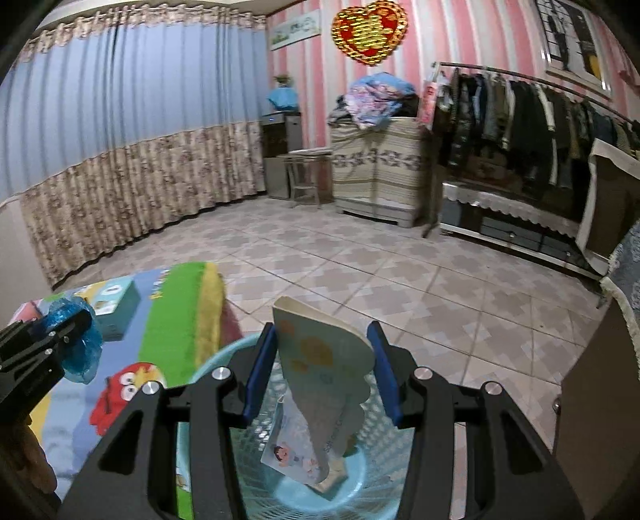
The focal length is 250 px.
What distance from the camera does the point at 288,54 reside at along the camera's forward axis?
2151 mm

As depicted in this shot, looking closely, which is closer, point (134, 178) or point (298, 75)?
point (134, 178)

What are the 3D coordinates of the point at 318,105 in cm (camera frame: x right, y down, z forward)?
(-2.9, -171.6, 230.5)

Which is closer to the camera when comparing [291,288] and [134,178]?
[291,288]

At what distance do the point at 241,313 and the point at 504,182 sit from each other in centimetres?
208.7

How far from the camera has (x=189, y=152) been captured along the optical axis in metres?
2.125

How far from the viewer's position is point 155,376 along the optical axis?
9.09 inches

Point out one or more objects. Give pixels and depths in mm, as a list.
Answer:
- pale paper packet (324, 376): 112 mm

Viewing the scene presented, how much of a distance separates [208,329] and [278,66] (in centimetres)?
322.2

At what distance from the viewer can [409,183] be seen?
1681 millimetres

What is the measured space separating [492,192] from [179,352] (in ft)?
6.315

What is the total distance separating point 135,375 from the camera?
0.740 feet

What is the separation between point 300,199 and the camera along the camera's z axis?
8.680 feet

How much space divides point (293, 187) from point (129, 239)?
1837 mm

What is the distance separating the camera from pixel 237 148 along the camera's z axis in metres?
2.511

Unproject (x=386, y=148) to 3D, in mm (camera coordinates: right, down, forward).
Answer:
(488, -846, 1649)

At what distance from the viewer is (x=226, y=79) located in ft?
6.726
